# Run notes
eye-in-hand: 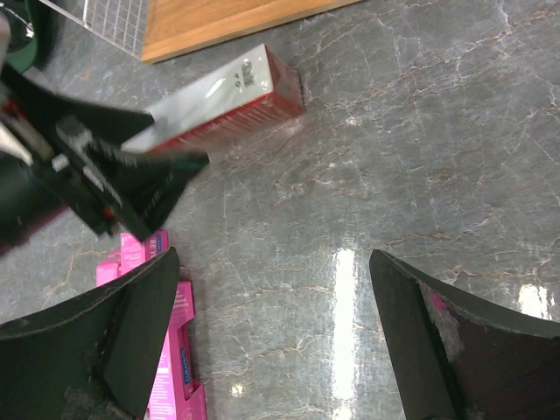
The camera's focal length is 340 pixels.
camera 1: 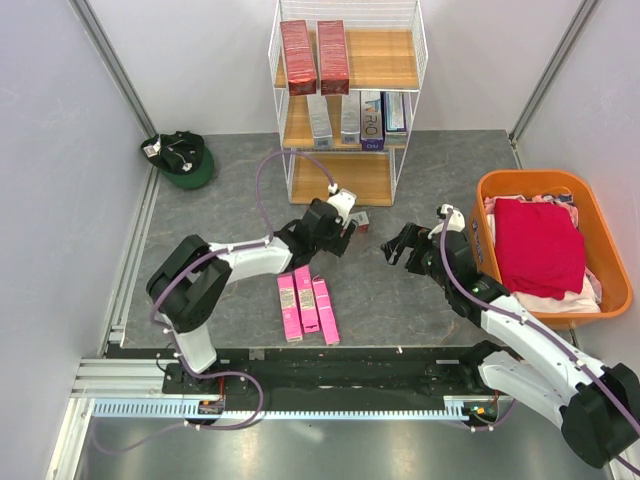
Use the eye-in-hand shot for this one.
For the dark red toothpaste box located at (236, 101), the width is 64 mm.
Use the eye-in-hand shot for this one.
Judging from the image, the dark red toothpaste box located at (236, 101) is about 153 mm long.
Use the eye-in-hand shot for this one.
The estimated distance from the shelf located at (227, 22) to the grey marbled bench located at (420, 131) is 223 mm.
